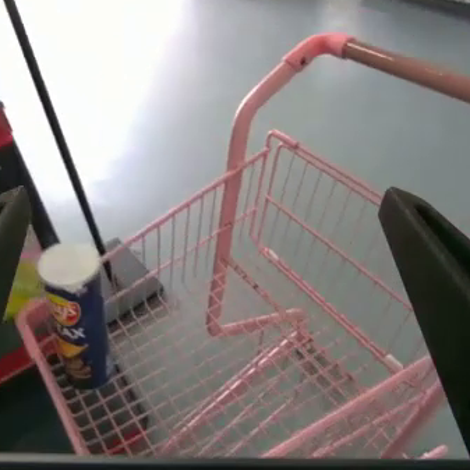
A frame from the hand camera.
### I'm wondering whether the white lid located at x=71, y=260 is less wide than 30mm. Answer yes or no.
no

